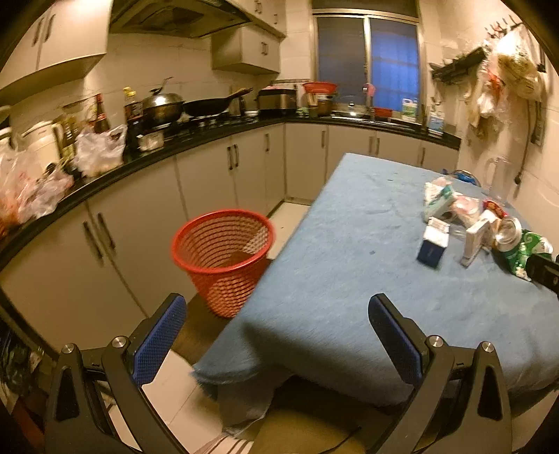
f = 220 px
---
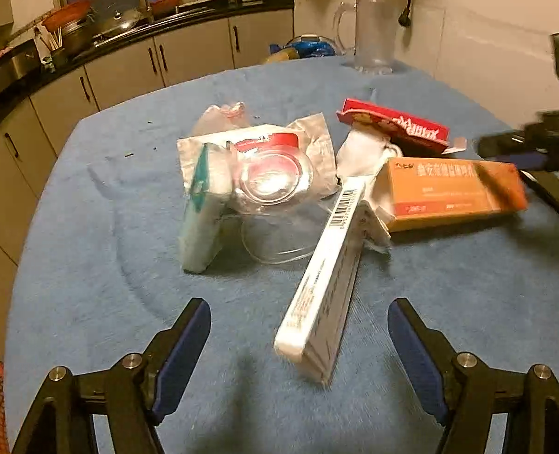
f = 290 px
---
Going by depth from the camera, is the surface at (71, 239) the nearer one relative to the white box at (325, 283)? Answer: No
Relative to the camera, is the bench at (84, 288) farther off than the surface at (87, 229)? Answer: No
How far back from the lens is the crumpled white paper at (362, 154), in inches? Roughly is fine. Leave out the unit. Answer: 9
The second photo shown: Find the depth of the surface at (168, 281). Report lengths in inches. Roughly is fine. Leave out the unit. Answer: 8
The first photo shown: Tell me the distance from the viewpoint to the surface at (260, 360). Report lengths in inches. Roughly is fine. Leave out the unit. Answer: 8
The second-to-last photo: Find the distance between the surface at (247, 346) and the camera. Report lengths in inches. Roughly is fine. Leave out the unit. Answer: 7
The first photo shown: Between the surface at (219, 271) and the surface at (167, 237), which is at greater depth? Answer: surface at (167, 237)
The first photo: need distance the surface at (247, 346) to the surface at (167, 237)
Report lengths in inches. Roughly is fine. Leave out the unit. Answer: 29
